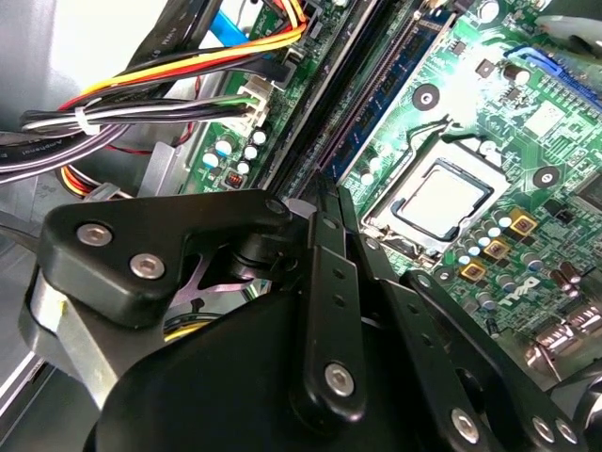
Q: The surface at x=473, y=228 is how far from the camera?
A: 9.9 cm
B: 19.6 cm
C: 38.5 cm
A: B: 19.6 cm
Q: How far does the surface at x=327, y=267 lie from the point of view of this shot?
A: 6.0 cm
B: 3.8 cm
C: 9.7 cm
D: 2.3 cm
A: C: 9.7 cm
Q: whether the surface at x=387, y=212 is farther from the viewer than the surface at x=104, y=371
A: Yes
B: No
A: A: Yes
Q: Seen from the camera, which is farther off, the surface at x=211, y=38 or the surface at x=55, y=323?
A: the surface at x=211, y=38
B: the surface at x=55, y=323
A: A: the surface at x=211, y=38
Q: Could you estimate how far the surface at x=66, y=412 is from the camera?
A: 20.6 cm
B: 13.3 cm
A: A: 20.6 cm
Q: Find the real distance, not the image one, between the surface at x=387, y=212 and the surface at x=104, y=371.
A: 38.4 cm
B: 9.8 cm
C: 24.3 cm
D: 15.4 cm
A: D: 15.4 cm
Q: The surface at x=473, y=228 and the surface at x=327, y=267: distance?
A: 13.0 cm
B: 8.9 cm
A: A: 13.0 cm
